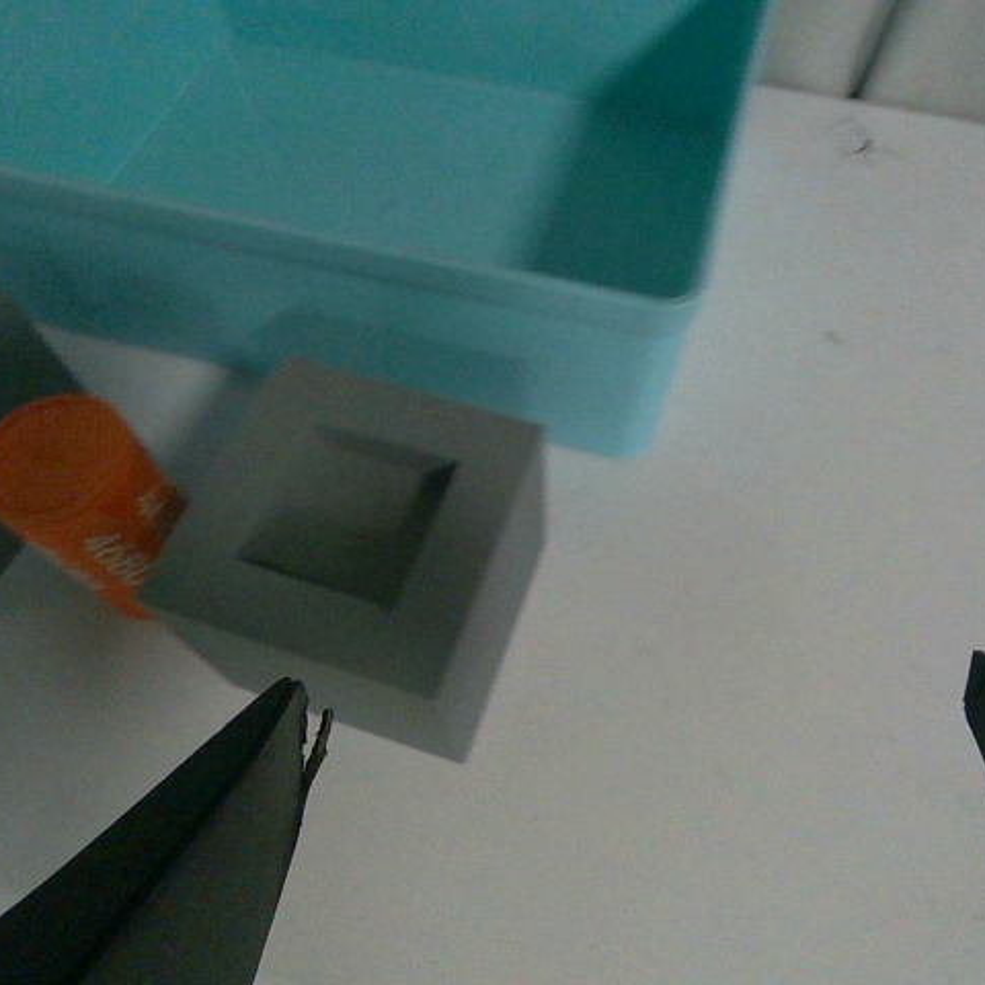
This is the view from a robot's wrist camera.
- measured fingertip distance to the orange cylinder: 20.6 centimeters
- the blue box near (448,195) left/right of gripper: Left
